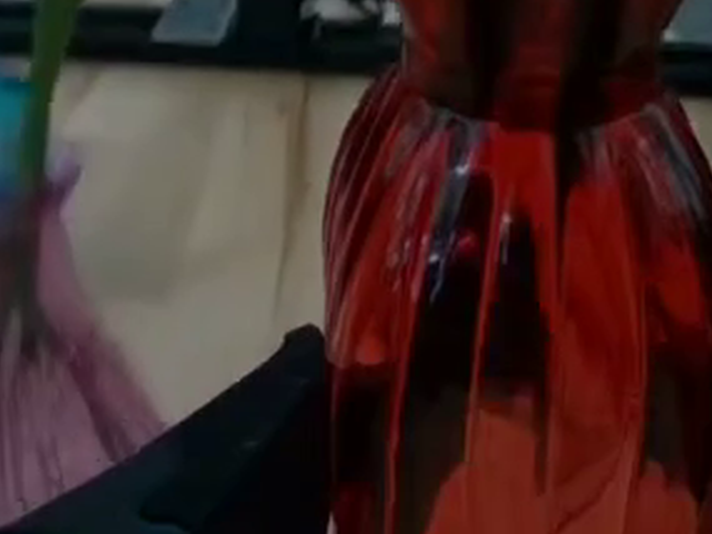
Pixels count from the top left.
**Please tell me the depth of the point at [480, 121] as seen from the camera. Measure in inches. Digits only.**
3.1

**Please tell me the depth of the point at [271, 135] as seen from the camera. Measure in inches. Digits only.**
20.2

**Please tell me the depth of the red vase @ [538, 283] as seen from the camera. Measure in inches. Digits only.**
3.0

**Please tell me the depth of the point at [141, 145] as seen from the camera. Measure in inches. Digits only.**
19.5

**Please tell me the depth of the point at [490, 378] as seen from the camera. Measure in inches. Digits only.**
3.1

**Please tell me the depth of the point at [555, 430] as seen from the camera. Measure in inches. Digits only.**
3.1

